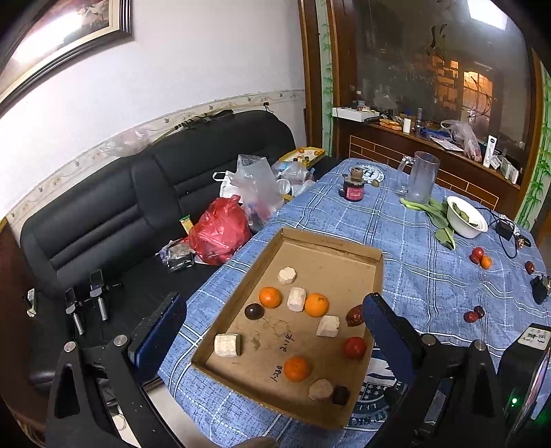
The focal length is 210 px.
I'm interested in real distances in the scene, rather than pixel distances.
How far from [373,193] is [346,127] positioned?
2.769ft

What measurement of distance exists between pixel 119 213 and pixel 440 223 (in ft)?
4.10

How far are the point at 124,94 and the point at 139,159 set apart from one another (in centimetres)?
42.8

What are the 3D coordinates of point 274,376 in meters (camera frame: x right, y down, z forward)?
(-0.001, 0.190, 0.234)

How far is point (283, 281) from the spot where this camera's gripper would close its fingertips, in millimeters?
223

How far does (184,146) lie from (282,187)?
0.57 metres

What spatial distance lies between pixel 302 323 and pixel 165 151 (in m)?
1.03

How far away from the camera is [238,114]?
1176 millimetres

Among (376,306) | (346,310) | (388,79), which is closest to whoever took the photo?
(376,306)

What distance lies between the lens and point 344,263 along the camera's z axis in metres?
0.38

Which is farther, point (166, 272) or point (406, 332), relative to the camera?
point (166, 272)

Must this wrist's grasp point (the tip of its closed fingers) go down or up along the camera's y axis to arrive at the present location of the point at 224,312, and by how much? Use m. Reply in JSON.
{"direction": "down", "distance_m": 0.080}

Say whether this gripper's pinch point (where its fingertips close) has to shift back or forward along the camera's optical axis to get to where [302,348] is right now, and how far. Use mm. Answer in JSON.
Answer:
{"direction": "forward", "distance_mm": 133}

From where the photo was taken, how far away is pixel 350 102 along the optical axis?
3.847 ft

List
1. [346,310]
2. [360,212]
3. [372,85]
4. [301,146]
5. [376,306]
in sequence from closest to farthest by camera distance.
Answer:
[376,306] → [346,310] → [360,212] → [372,85] → [301,146]

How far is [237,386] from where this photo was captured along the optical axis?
0.22 metres

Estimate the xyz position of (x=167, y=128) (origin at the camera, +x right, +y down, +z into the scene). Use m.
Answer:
(-0.626, -0.609, 1.019)

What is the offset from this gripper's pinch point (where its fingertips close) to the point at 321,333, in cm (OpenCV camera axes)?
(6.4, 10.5, 13.3)

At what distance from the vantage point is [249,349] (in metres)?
0.27

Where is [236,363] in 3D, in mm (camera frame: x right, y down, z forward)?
(-53, 180, 249)

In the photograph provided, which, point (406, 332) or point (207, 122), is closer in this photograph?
point (406, 332)

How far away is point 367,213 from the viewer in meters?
0.50

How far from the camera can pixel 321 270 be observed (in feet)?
1.23

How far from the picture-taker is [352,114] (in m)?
1.05

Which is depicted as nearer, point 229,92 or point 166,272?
point 166,272

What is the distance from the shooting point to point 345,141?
125.2 cm

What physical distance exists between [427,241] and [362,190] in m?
0.22
